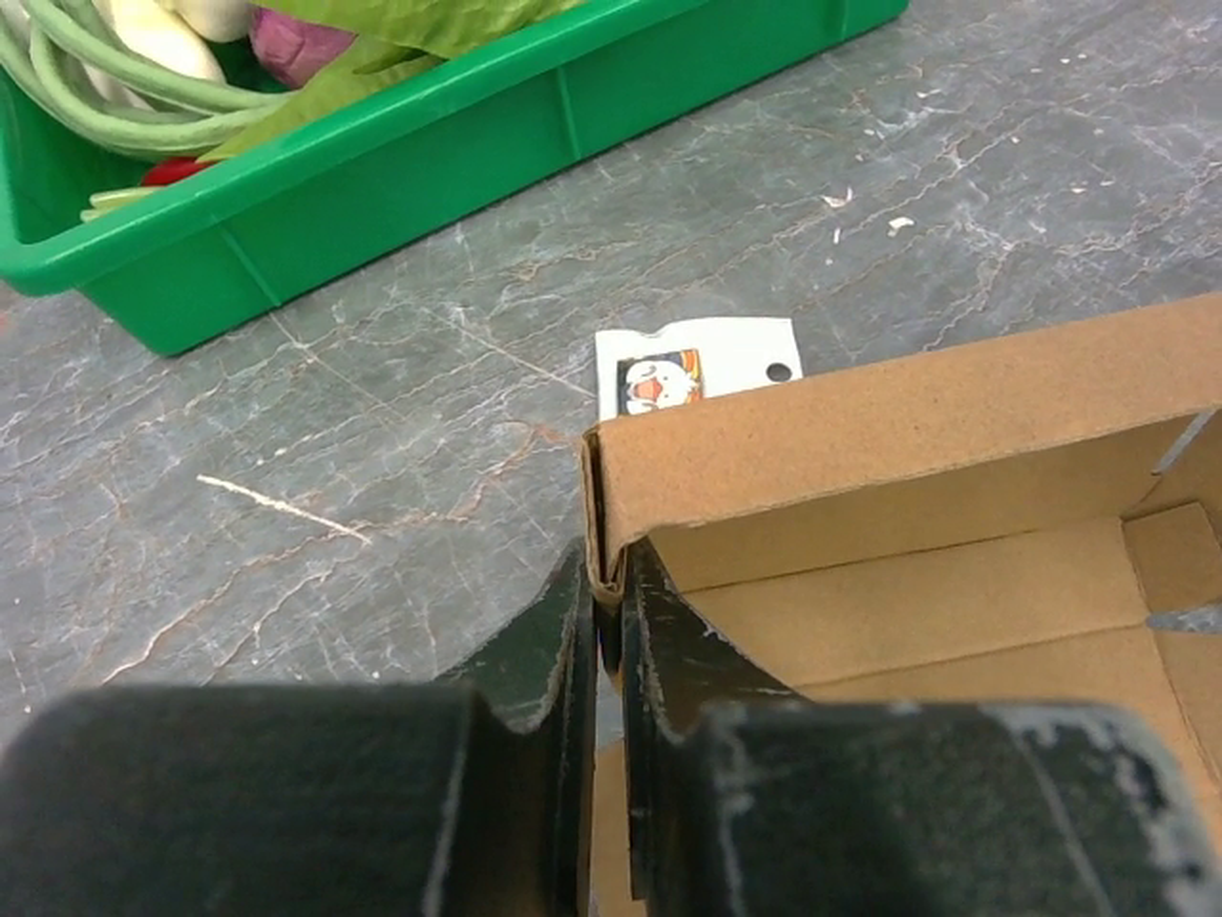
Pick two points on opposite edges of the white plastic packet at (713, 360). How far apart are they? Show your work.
Actual size: about 6.4 cm
Endpoints: (598, 376), (797, 350)
Size in the image = sqrt((797 - 598)^2 + (376 - 350)^2) = 201 px
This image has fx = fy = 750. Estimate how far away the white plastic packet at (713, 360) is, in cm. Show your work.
Depth = focal length * actual size / size in the image = 750 * 6.4 / 201 = 23.9 cm
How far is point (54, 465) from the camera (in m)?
0.25
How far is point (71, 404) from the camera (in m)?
0.27
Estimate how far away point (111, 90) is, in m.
0.27
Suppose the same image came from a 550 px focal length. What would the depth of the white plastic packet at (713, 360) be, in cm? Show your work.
Depth = focal length * actual size / size in the image = 550 * 6.4 / 201 = 17.5 cm
